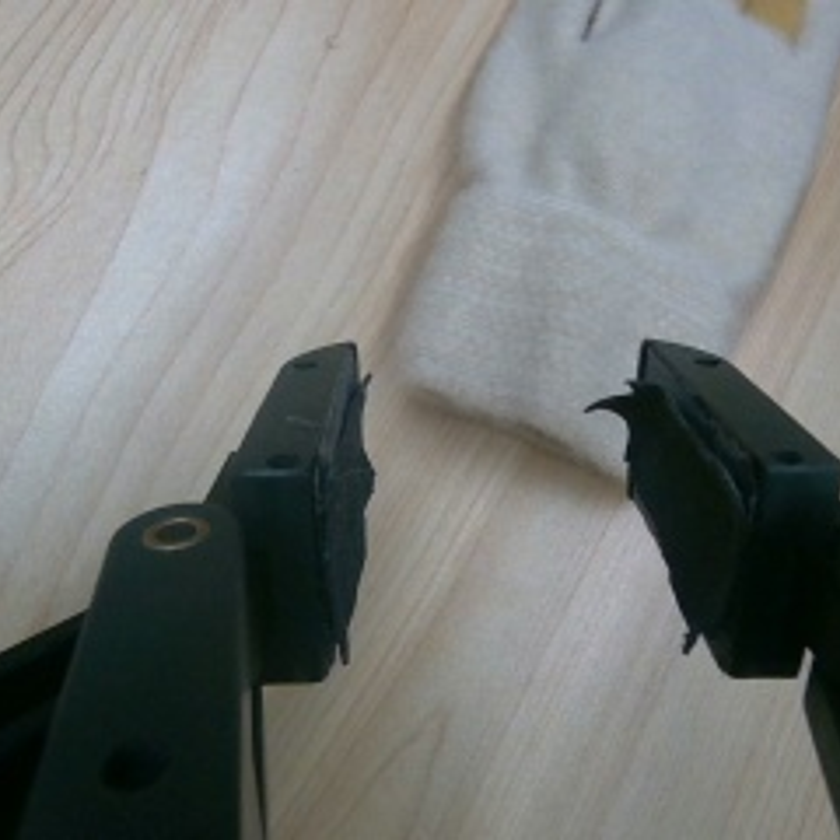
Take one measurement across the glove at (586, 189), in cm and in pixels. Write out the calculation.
Physical size ≈ 8.2 cm
Edges: (465, 149), (774, 252)
Apparent size = √((774 − 465)² + (252 − 149)²) = 326 px
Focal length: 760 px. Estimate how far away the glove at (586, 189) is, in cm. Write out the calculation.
Distance = focal length × physical size / apparent size = 760 × 8.2 / 326 = 19.1 cm
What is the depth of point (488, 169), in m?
0.18
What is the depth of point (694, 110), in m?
0.19
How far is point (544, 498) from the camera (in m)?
0.18
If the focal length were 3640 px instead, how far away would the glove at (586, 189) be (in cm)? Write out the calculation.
Distance = focal length × physical size / apparent size = 3640 × 8.2 / 326 = 91.6 cm
